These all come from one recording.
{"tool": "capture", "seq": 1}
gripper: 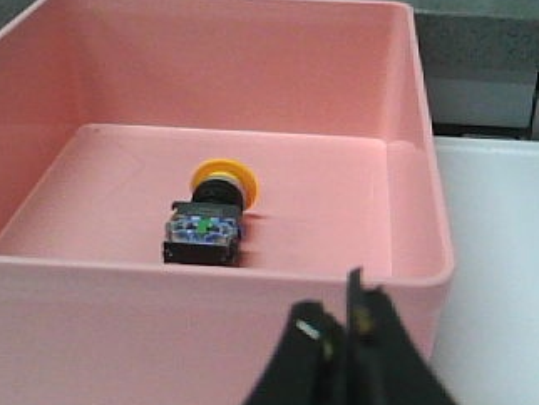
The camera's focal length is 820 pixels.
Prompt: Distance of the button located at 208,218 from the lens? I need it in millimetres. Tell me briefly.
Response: Somewhere near 437mm.

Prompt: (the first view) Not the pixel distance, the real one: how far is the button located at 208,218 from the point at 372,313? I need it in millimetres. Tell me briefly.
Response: Best guess: 333mm.

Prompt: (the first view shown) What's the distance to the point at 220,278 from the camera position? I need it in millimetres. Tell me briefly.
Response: Around 281mm.

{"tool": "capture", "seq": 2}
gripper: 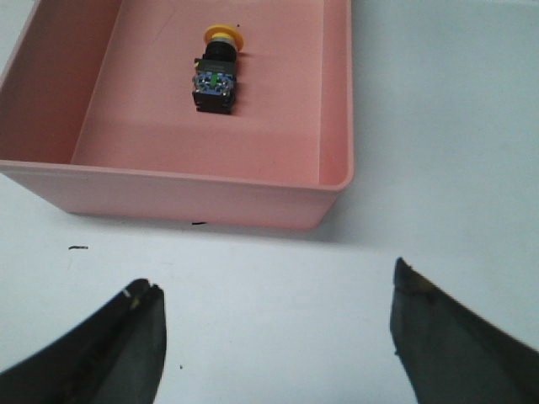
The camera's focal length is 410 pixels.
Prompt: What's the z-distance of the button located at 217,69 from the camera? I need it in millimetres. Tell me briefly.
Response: I'd say 379mm.

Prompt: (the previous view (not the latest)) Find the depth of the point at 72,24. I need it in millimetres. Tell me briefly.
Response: Its depth is about 558mm.

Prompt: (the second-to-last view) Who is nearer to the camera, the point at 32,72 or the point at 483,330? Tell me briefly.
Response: The point at 483,330 is in front.

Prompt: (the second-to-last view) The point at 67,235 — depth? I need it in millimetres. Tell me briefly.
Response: Estimated at 480mm.

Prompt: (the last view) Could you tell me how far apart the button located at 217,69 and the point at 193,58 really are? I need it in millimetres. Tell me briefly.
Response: roughly 61mm

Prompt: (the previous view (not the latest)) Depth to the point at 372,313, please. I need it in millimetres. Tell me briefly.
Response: That's 107mm.

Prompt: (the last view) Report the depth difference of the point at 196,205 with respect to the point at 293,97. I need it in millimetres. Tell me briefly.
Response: Approximately -103mm.

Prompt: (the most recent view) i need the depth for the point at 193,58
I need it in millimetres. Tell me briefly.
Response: I'd say 426mm.

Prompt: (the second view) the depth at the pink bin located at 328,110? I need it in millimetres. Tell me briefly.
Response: Somewhere near 362mm.

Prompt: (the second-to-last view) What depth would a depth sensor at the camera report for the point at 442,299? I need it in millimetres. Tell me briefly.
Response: Maybe 279mm.

